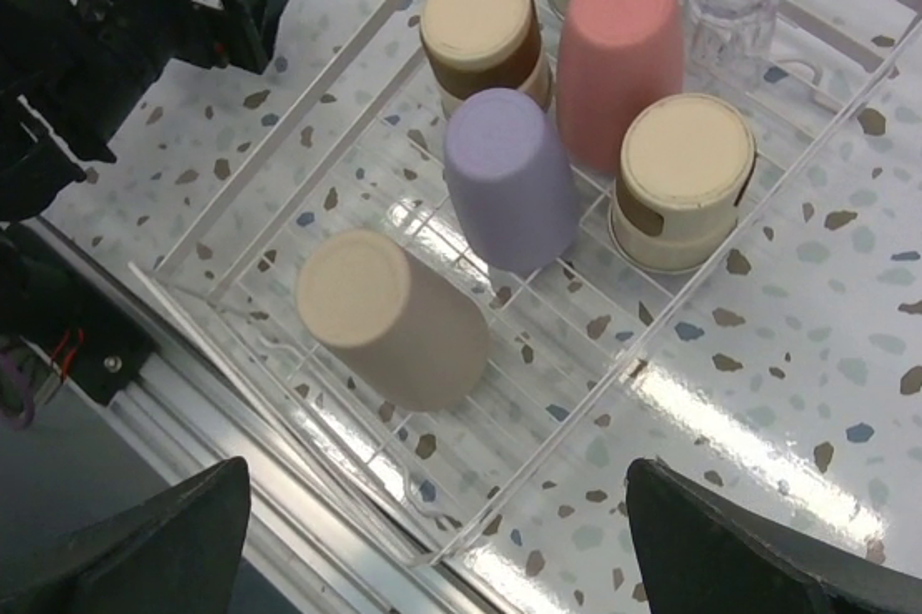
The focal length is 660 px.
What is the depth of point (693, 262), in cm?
38.4
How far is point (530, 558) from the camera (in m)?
0.444
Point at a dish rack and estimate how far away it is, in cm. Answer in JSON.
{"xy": [571, 326], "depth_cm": 45.7}
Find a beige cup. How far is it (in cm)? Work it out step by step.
Position in the image: (380, 310)
Edges: (352, 369), (432, 271)
Size in pixels = √((432 - 352)² + (369 - 271)²) = 127 px
Real size ≈ 6.5 cm
Distance from the camera = focal length × real size / size in pixels = 660 × 6.5 / 127 = 33.8 cm
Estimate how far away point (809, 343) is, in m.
0.421
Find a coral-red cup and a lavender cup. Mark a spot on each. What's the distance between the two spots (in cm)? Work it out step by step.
Coral-red cup: pixel (623, 40), depth ≈ 32.2 cm
Lavender cup: pixel (508, 177), depth ≈ 32.7 cm
Offset in the image plane ≈ 8.7 cm
Depth offset = 32.7 - 32.2 = 0.5 cm
Distance = √(offset in the image plane² + depth offset²) = √(8.7² + 0.5²) = 8.7 cm
